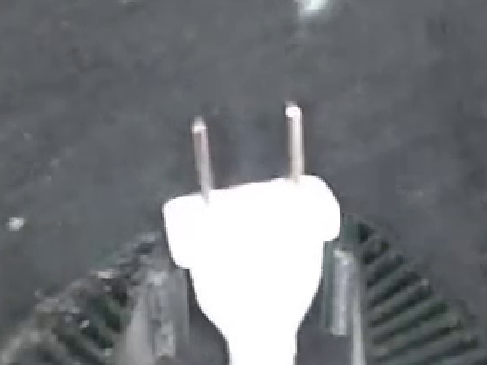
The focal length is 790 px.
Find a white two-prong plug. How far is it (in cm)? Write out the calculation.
Position in the image: (250, 240)
Opposite edges: (193, 285), (339, 226)
Apparent span = √((339 − 193)² + (285 − 226)²) = 157 px
Actual span ≈ 2.3 cm
Distance = focal length × actual span ÷ apparent span = 790 × 2.3 ÷ 157 = 11.6 cm
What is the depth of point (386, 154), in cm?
11.7
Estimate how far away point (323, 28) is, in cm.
10.9
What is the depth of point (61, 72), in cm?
10.5
